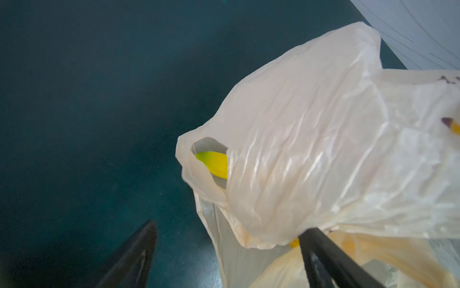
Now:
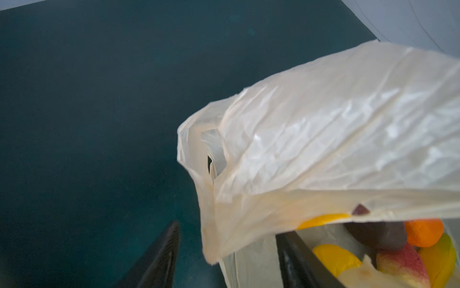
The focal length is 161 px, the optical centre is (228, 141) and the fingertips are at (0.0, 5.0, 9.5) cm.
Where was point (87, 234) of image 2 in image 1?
[80, 205]
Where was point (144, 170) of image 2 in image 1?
[126, 146]
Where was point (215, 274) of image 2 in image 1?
[199, 228]
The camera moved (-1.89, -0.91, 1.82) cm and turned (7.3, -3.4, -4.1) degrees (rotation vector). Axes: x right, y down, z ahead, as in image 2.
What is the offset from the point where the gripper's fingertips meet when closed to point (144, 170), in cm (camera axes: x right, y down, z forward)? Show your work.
In image 1: (126, 146)
Lens distortion: small, but non-square pixels can throw off triangulation
Depth by eye ≈ 19.4 cm
Right of the camera ≈ -10.1 cm
Down from the camera ≈ 3.3 cm
Offset = (right, down, depth) − fingertips = (-10.1, 3.3, 19.4) − (0.0, 5.0, 9.5) = (-10.1, -1.7, 9.9) cm
Between the fingers? no
